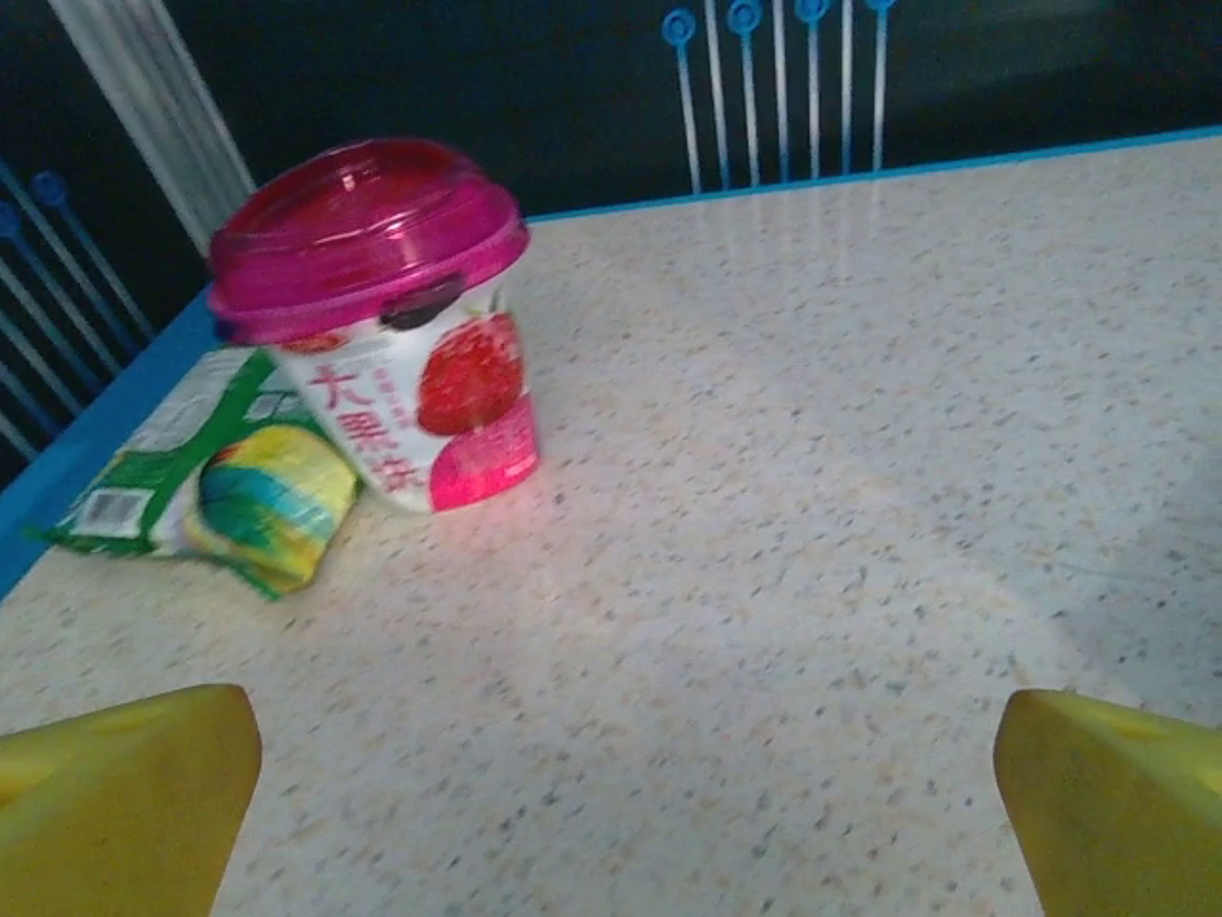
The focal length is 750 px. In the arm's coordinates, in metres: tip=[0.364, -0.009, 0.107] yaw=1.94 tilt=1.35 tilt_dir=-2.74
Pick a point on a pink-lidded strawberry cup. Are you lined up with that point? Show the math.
Pink-lidded strawberry cup: pixel (382, 325)
Spot straight below the gripper: below the image
Error right in the image ≈ -0.072 m
Error up in the image ≈ 0.138 m
Image right, in the arm's axes = (cos(yaw), sin(yaw)) = (cos(1.94), sin(1.94)) = (-0.361, 0.933)
Image up, in the arm's axes = (-sin(yaw), cos(yaw)) = (-0.933, -0.361)
Move = error right · image right + error up · image up = -0.072 · (-0.361, 0.933) + 0.138 · (-0.933, -0.361) = (-0.103, -0.117) m
Goal = tip + move = (0.364, -0.009) + (-0.103, -0.117) = (0.261, -0.126) m
Length of the move = √((-0.103)² + (-0.117)²) = 0.156 m
Lined up (within 0.02 m)? 0.156 ≥ 0.02, so no
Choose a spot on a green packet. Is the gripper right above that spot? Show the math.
Green packet: pixel (210, 486)
Spot straight below the gripper: below the image
Error right in the image ≈ -0.165 m
Error up in the image ≈ 0.151 m
Image right, in the arm's axes = (cos(yaw), sin(yaw)) = (cos(1.94), sin(1.94)) = (-0.361, 0.933)
Image up, in the arm's axes = (-sin(yaw), cos(yaw)) = (-0.933, -0.361)
Move = error right · image right + error up · image up = -0.165 · (-0.361, 0.933) + 0.151 · (-0.933, -0.361) = (-0.081, -0.208) m
Goal = tip + move = (0.364, -0.009) + (-0.081, -0.208) = (0.283, -0.217) m
Length of the move = √((-0.081)² + (-0.208)²) = 0.223 m
Lined up (within 0.02 m)? 0.223 ≥ 0.02, so no
